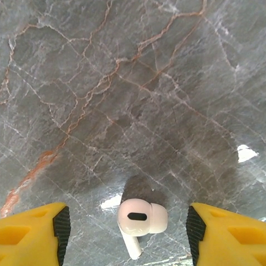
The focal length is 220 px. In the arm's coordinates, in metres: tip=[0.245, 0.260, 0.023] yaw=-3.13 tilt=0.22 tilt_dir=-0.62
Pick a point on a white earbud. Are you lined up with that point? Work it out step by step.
White earbud: at (139, 216)
Spot straight below the gripper: (128, 212)
Offset right in the picture ≈ 0.005 m
Offset up in the picture ≈ 0.001 m
Picture right, in the arm's axes = (cos(yaw), sin(yaw)) = (cos(-3.13), sin(-3.13)) = (-1.000, -0.012)
Picture up, in the arm's axes = (-sin(yaw), cos(yaw)) = (0.012, -1.000)
Move = offset right × picture right + offset up × picture up = 0.005 × (-1.000, -0.012) + 0.001 × (0.012, -1.000) = (-0.005, -0.001) m
Target = tip + move = (0.245, 0.260) + (-0.005, -0.001) = (0.240, 0.259) m
Distance to move = √((-0.005)² + (-0.001)²) = 0.005 m
Lined up (within 0.02 m)? 0.005 < 0.02, so yes
